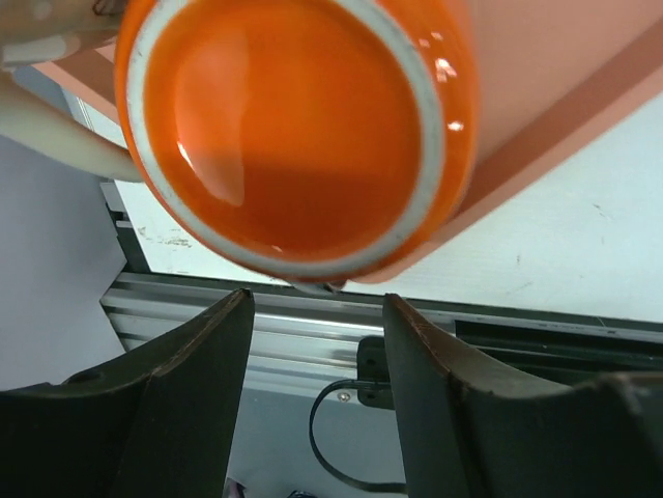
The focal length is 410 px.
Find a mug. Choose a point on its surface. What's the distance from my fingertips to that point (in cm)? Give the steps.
Where the fingertips would meet: pixel (315, 300), depth ≈ 14.9 cm
Mug: pixel (303, 130), depth ≈ 8.6 cm
Forward = object depth − fingertip depth = 8.6 − 14.9 = -6.3 cm
Right of the fingertips ≈ -0.1 cm
Down from the fingertips ≈ -4.3 cm
Distance = √(forward² + right² + down²) = √((-6.3)² + (-0.1)² + (-4.3)²) = 7.6 cm
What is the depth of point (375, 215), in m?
0.092
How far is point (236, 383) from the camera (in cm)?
12.5
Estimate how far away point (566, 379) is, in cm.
24.6
